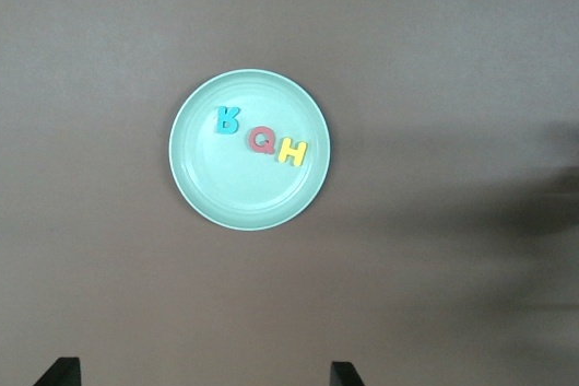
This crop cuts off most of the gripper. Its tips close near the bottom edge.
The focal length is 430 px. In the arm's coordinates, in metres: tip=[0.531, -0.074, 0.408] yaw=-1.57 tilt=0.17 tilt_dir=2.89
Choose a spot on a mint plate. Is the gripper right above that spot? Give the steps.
Mint plate: at (231, 191)
Going straight down, the gripper lands at: (237, 190)
Offset right in the image ≈ -0.009 m
Offset up in the image ≈ -0.002 m
Image right, in the arm's axes = (cos(yaw), sin(yaw)) = (cos(-1.57), sin(-1.57)) = (0.001, -1.000)
Image up, in the arm's axes = (-sin(yaw), cos(yaw)) = (1.000, 0.001)
Move = offset right × image right + offset up × image up = -0.009 × (0.001, -1.000) + (-0.002) × (1.000, 0.001) = (-0.002, 0.009) m
Target = tip + move = (0.531, -0.074) + (-0.002, 0.009) = (0.529, -0.065) m
Length of the move = √((-0.002)² + 0.009²) = 0.009 m
Lined up (within 0.02 m)? 0.009 < 0.02, so yes
